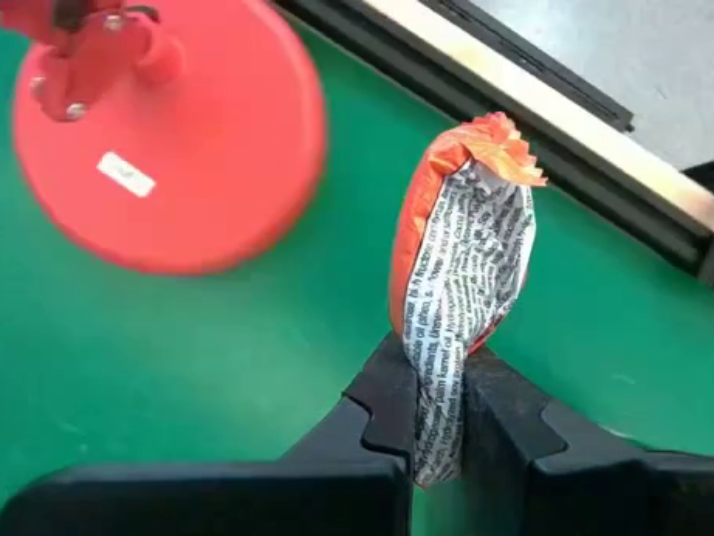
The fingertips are 15.4 centimeters off the table.
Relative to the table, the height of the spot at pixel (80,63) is 7.9 centimeters.
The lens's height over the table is 26.3 centimeters.
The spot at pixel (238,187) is 2.9 centimeters above the table.
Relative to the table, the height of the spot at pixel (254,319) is 0.0 centimeters.
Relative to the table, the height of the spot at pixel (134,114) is 2.9 centimeters.
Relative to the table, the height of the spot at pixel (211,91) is 3.0 centimeters.
